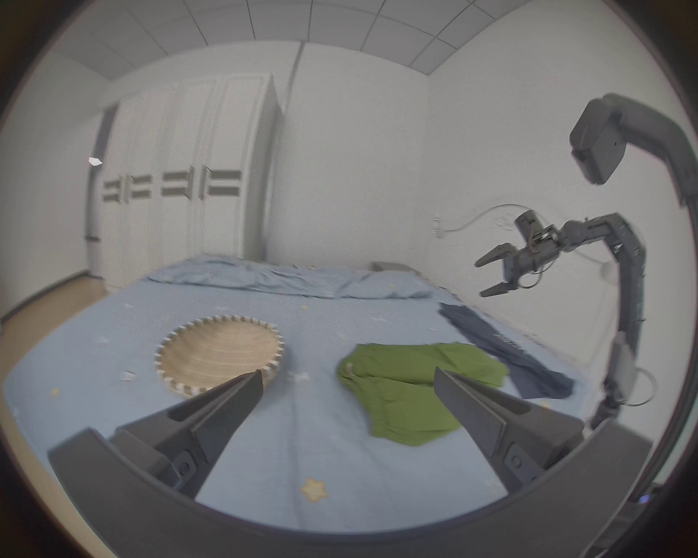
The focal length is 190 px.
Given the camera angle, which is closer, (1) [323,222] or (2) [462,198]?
(2) [462,198]

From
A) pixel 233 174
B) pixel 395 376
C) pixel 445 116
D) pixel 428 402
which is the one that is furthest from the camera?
pixel 445 116

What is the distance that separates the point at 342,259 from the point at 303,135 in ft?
4.383

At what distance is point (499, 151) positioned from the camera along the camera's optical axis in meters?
0.854

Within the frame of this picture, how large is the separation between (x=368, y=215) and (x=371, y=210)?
70 mm

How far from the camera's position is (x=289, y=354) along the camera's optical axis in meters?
0.469

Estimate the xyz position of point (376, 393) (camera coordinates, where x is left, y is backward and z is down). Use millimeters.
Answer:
(-50, -308, 207)

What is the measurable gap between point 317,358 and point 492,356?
2.002 feet

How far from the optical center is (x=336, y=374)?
42.8cm

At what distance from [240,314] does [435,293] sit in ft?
3.727

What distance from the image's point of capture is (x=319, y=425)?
0.290 m

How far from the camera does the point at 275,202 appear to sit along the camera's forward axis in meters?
1.685

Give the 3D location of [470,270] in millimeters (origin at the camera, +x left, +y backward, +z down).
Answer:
(-818, -1141, -57)

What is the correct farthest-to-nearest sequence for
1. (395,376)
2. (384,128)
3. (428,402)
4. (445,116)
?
(384,128) → (445,116) → (395,376) → (428,402)

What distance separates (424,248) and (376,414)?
1714 mm

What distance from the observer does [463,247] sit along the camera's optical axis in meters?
1.208

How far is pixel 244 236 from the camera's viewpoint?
1.280m

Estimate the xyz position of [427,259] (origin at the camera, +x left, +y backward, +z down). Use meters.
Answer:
(-0.710, -1.624, -0.175)

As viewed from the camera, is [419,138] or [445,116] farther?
[419,138]

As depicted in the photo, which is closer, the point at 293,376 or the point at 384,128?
the point at 293,376

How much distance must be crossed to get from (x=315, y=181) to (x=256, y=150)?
650 mm

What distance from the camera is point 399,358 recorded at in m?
0.465

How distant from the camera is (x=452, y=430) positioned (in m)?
0.289
